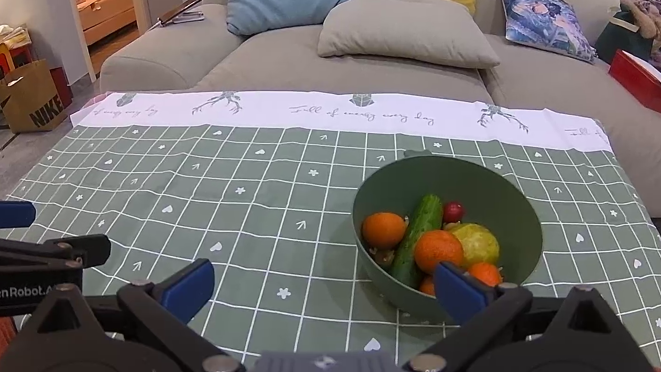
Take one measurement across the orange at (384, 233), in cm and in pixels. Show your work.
Actual size ≈ 3.9 cm
Edge pixels: (384, 212), (384, 249)
Size in the image = 249 − 212 = 37 px
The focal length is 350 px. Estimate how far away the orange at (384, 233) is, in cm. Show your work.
Distance from the camera = focal length × actual size / size in the image = 350 × 3.9 / 37 = 36.9 cm
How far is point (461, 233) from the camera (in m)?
0.338
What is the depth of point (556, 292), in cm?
33.0
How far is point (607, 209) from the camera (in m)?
0.421
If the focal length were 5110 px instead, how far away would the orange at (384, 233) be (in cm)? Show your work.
Distance from the camera = focal length × actual size / size in the image = 5110 × 3.9 / 37 = 538.6 cm
